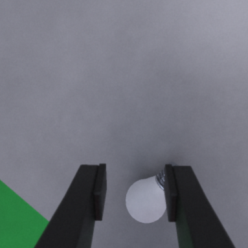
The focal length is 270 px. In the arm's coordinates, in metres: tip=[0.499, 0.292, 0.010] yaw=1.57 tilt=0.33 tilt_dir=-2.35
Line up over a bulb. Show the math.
Bulb: at (148, 198)
Going straight down, the gripper lands at: (165, 127)
Gap right in the image ≈ -0.006 m
Gap up in the image ≈ -0.033 m
Image right, in the arm's axes = (cos(yaw), sin(yaw)) = (cos(1.57), sin(1.57)) = (0.001, 1.000)
Image up, in the arm's axes = (-sin(yaw), cos(yaw)) = (-1.000, 0.001)
Move = gap right × image right + gap up × image up = -0.006 × (0.001, 1.000) + (-0.033) × (-1.000, 0.001) = (0.033, -0.006) m
Target = tip + move = (0.499, 0.292) + (0.033, -0.006) = (0.532, 0.286) m
Distance to move = √(0.033² + (-0.006)²) = 0.034 m
Lined up before moving (within 0.02 m)? 0.034 ≥ 0.02, so no
